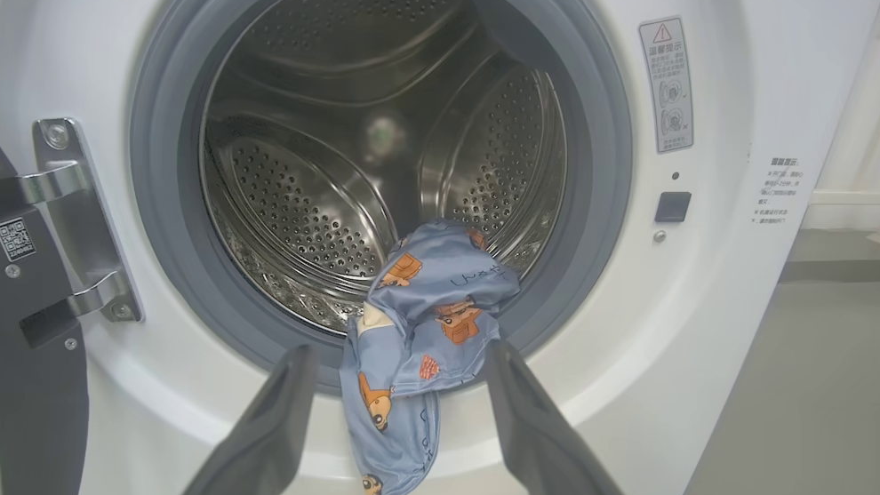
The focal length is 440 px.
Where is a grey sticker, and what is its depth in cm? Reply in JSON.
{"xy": [663, 35], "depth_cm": 25.9}
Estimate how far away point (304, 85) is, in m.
0.560
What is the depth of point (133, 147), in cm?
26.7
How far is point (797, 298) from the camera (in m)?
1.200
